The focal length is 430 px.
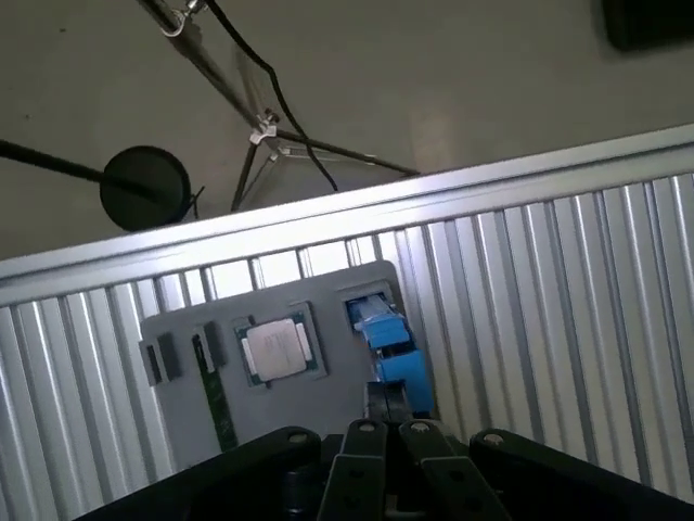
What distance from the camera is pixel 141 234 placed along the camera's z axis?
341 mm

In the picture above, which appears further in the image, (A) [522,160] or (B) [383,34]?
(B) [383,34]

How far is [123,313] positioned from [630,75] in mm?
1358

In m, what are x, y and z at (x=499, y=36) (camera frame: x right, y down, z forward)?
(0.414, -0.623, 1.152)

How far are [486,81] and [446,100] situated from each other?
12.1 cm

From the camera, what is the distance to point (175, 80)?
113.8cm

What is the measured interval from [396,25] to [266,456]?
1268 mm

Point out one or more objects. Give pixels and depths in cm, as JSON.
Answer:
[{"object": "small square silver chip", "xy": [277, 350], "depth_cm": 32.2}, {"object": "stand", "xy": [142, 188], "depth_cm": 108.3}]

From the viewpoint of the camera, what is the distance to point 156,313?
1.116ft

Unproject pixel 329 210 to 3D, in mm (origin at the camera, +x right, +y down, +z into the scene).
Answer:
(-14, -45, 341)

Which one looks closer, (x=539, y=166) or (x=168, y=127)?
(x=539, y=166)

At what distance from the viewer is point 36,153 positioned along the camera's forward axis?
0.748 m

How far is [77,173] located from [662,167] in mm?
981

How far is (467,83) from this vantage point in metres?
1.149

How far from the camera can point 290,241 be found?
1.118 ft

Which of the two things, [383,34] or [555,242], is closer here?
[555,242]

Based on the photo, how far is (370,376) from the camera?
332 millimetres

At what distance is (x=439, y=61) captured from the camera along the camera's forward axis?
1149 millimetres
